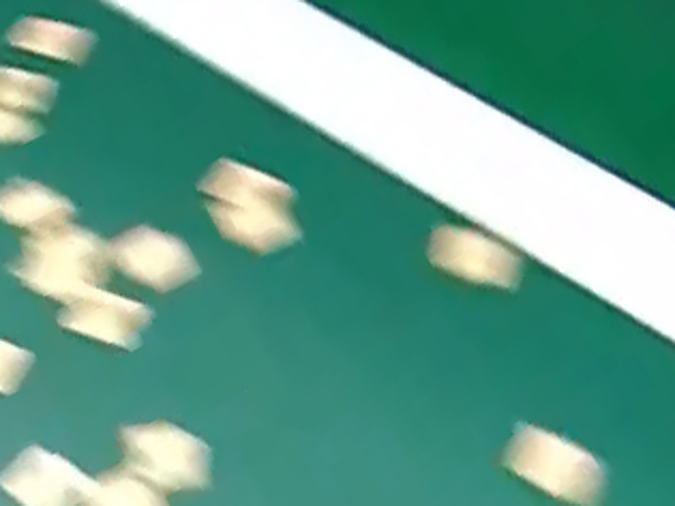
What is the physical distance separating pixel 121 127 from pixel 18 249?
0.055 meters

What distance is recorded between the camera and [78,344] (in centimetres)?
39.2

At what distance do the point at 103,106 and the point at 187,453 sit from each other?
0.132 m

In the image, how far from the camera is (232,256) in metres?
0.414

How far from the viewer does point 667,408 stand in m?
0.385

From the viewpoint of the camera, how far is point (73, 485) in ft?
1.190

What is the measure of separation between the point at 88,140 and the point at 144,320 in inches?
2.88

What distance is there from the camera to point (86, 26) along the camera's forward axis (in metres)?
0.468

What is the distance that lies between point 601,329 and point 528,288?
0.025m

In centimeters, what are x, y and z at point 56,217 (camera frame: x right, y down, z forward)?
(-8.9, -1.1, 42.0)

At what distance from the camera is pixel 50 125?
44.3 cm

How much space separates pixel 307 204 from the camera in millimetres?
427

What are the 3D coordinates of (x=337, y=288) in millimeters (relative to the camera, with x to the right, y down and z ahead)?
(0, 11, 409)

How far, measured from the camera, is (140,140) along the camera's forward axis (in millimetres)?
432

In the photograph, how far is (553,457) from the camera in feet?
1.220

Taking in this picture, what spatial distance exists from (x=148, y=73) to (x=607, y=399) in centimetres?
18.2

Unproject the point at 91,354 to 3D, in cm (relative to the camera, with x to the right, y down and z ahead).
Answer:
(-7.2, 3.0, 39.0)

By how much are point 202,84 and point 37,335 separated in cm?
10.5
